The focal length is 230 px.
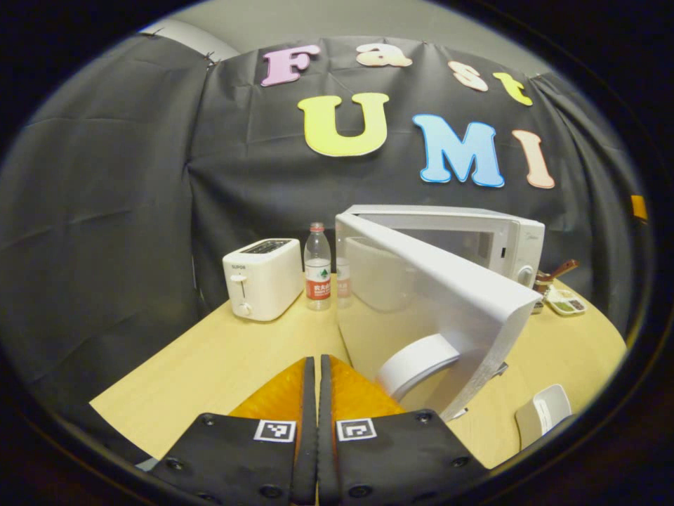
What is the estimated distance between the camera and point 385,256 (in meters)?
0.195

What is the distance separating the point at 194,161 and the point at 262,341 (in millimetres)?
856

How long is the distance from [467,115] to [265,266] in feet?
3.178

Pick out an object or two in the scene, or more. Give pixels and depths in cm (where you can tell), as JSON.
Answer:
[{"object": "condiment dish", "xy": [565, 302]}, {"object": "white toaster", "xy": [262, 277], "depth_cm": 46.7}, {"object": "water bottle", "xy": [317, 269]}, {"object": "open door", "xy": [427, 294], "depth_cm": 13.3}]

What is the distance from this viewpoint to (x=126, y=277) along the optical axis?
48.0 cm

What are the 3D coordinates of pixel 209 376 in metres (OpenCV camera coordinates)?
(-0.223, 0.252, 0.297)

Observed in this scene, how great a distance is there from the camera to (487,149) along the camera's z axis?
0.646 meters

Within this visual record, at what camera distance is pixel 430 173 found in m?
0.718

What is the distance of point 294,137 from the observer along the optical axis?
72.2cm

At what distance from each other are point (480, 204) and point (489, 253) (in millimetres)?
457

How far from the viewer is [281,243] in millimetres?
613

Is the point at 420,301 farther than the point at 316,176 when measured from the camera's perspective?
No

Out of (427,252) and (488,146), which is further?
(488,146)

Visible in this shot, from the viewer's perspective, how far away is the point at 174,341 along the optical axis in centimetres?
37.7

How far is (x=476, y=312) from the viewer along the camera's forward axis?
0.295 ft

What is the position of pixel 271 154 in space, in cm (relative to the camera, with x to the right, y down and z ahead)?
(-23.7, -42.3, 74.2)

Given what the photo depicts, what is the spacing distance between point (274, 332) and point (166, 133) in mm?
925

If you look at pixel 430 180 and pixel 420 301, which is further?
pixel 430 180
